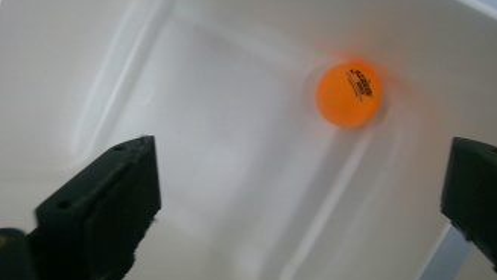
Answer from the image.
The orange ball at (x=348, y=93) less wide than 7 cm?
yes
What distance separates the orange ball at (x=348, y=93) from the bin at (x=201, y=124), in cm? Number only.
11.0
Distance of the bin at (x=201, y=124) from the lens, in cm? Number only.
24.9
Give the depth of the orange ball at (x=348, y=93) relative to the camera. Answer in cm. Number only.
22.4
